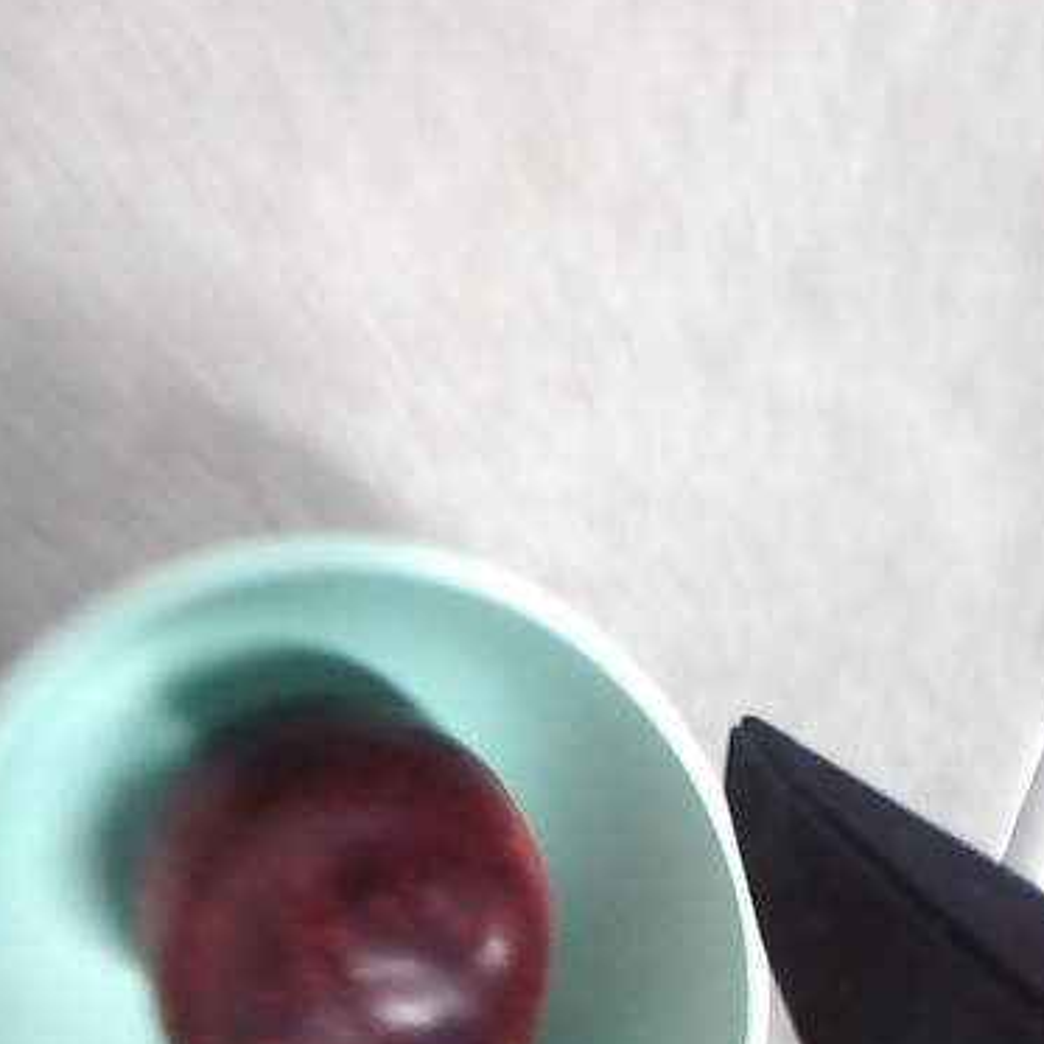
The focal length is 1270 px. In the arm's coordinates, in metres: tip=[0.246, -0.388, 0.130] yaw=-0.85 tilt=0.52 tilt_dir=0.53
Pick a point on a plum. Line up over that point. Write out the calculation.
Plum: at (340, 916)
Where the gripper would land: (304, 722)
Offset right in the image ≈ 0.003 m
Offset up in the image ≈ -0.024 m
Image right, in the arm's axes = (cos(yaw), sin(yaw)) = (cos(-0.85), sin(-0.85)) = (0.660, -0.751)
Image up, in the arm's axes = (-sin(yaw), cos(yaw)) = (0.751, 0.660)
Move = offset right * image right + offset up * image up = 0.003 * (0.660, -0.751) + (-0.024) * (0.751, 0.660) = (-0.016, -0.018) m
New position = tip + move = (0.246, -0.388) + (-0.016, -0.018) = (0.230, -0.406) m
Distance to move = sqrt((-0.016)^2 + (-0.018)^2) = 0.024 m
Lined up before moving (within 0.02 m)? 0.024 >= 0.02, so no
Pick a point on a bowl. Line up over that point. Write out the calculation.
Bowl: at (633, 762)
Where the gripper would land: (304, 722)
Offset right in the image ≈ 0.049 m
Offset up in the image ≈ -0.005 m
Image right, in the arm's axes = (cos(yaw), sin(yaw)) = (cos(-0.85), sin(-0.85)) = (0.660, -0.751)
Image up, in the arm's axes = (-sin(yaw), cos(yaw)) = (0.751, 0.660)
Move = offset right * image right + offset up * image up = 0.049 * (0.660, -0.751) + (-0.005) * (0.751, 0.660) = (0.029, -0.040) m
New position = tip + move = (0.246, -0.388) + (0.029, -0.040) = (0.275, -0.428) m
Distance to move = sqrt(0.029^2 + (-0.040)^2) = 0.049 m
Lined up before moving (within 0.02 m)? 0.049 >= 0.02, so no
